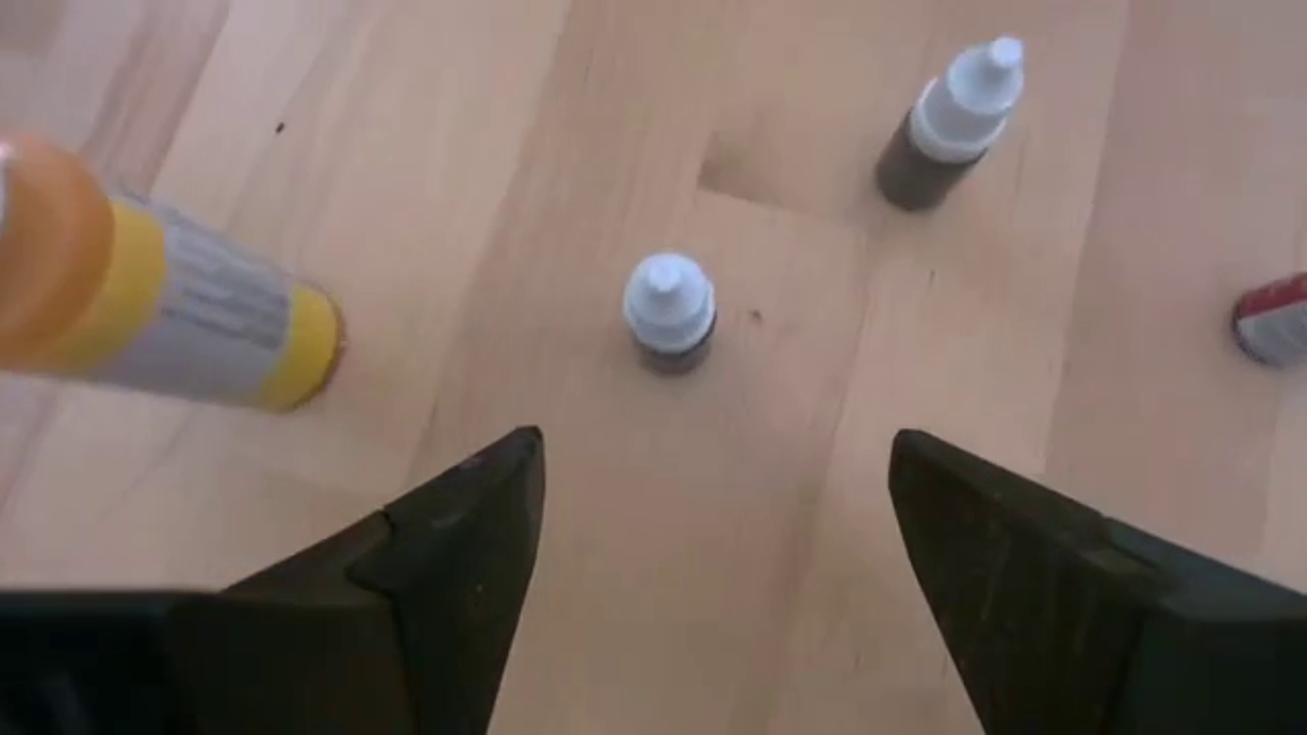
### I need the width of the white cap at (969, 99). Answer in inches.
0.6in

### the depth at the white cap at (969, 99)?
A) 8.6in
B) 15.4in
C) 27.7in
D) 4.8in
D)

